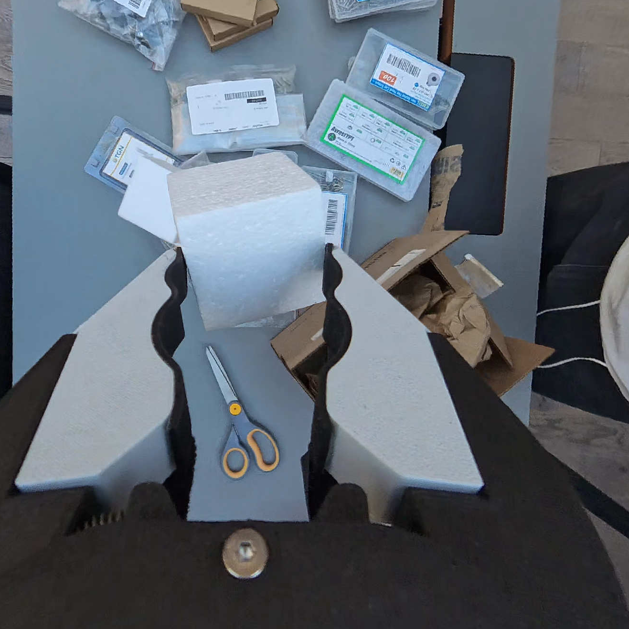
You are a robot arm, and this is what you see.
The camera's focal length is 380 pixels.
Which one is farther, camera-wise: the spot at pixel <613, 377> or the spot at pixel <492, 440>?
The spot at pixel <613, 377>.
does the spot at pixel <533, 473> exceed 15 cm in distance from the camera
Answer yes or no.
No.
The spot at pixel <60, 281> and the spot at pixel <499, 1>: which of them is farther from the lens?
The spot at pixel <499, 1>.
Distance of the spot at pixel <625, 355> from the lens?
~48.6 cm.
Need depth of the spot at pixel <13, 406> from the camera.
~6.8 cm.
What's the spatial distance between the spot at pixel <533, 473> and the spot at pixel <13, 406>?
~9.4 cm.
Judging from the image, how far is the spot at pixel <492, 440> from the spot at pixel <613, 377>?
~55.9 cm.
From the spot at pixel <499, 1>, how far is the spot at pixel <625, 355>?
~50.0 cm.
